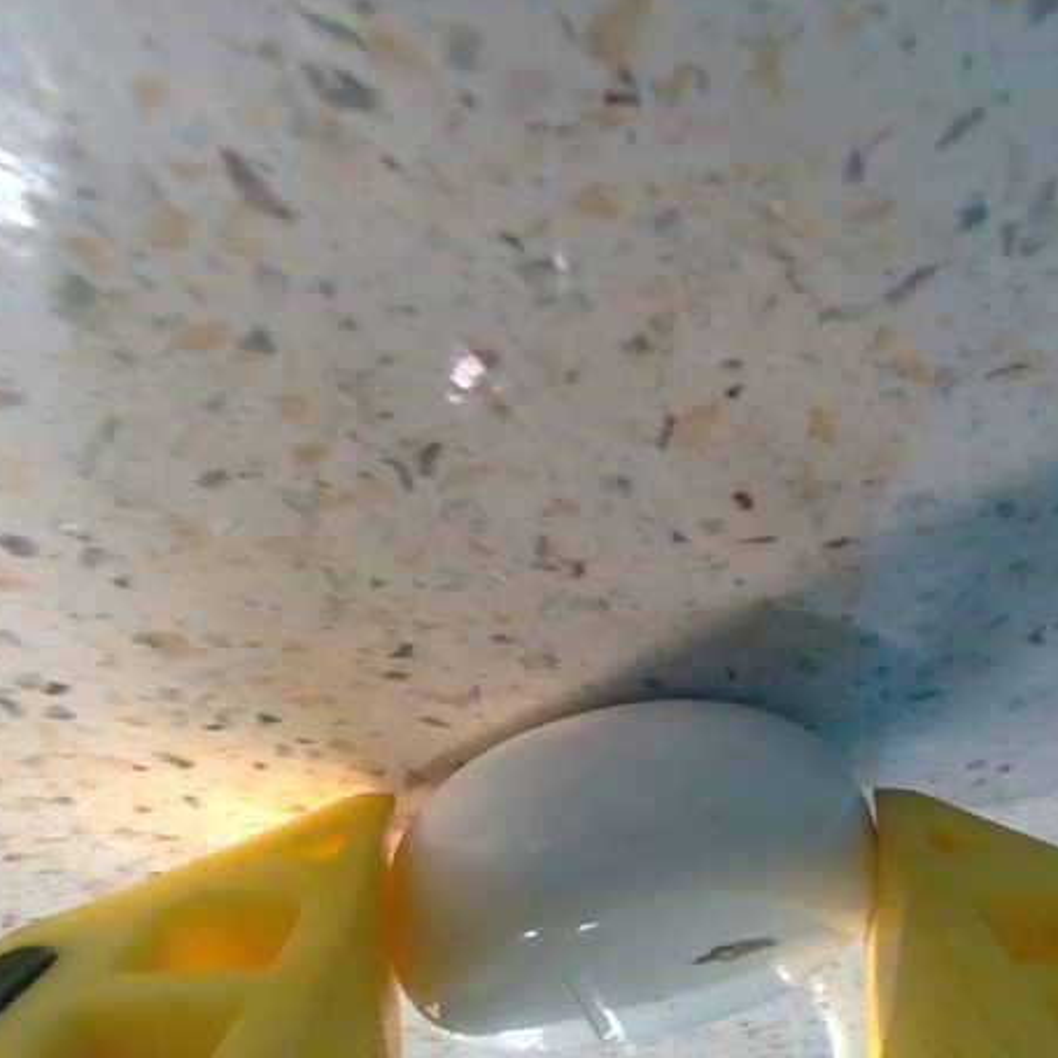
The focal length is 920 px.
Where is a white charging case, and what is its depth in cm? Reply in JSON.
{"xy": [630, 861], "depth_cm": 7.4}
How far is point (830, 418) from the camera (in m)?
0.066
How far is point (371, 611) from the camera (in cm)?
7.4
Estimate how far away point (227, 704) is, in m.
0.080
